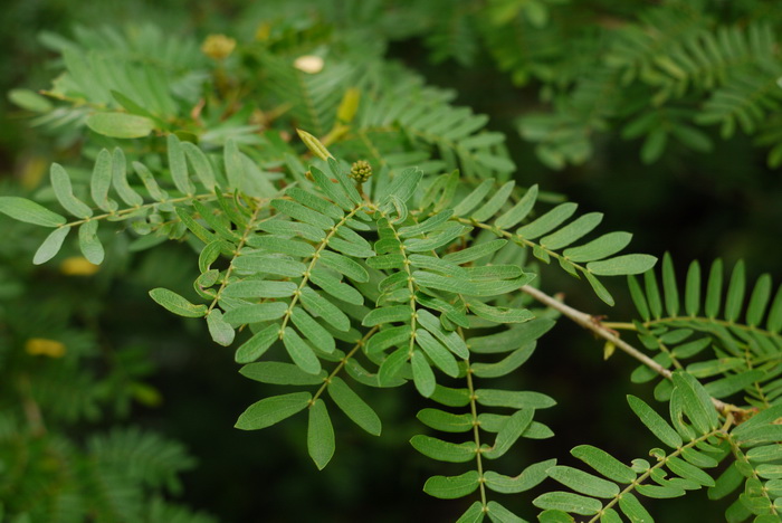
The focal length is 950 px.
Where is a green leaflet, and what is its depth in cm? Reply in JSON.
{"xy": [469, 285], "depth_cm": 16.3}
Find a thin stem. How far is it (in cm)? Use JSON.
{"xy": [611, 339], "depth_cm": 19.2}
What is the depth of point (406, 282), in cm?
16.8
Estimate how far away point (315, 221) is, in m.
0.171
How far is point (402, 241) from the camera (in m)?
0.173
